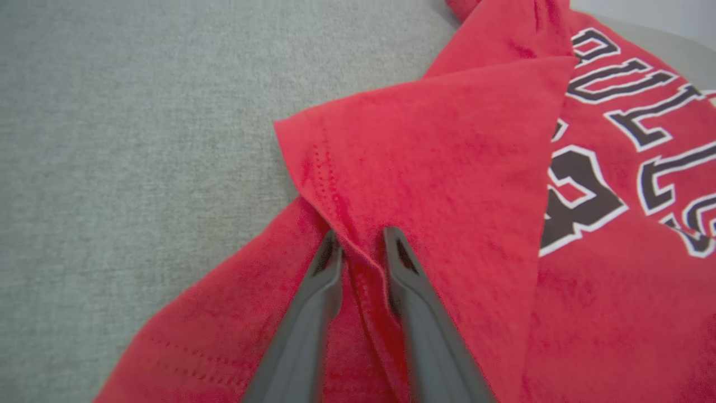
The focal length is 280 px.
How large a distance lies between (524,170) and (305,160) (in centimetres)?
8.8

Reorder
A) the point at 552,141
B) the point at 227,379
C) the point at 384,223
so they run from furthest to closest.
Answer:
the point at 552,141 → the point at 384,223 → the point at 227,379

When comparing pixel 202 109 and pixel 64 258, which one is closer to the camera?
pixel 64 258

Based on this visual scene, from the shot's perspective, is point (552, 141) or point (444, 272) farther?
point (552, 141)

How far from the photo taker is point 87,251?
3.36 inches

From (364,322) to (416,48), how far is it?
15.6 cm

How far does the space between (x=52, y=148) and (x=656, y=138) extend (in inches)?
10.38

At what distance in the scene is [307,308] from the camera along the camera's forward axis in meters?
0.06

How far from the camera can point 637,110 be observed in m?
0.13

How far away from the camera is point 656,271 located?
10.3 centimetres

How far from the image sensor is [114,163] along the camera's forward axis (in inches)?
3.97

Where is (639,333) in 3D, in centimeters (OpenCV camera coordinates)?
(10.2, 5.0, 9.2)

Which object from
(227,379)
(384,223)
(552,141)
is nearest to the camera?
(227,379)

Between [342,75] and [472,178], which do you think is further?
[342,75]

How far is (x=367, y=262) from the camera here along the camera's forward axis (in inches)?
3.48

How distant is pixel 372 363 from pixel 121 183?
0.349 feet

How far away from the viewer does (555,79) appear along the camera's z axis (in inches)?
5.27

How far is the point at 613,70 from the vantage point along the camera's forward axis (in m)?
0.15

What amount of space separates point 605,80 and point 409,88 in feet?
0.40

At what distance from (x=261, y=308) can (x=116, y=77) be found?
4.97 inches

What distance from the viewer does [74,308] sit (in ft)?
0.26

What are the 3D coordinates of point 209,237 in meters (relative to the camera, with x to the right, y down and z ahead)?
(-0.050, 0.015, 0.093)

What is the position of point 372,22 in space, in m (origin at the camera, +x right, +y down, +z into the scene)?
(0.011, -0.111, 0.177)
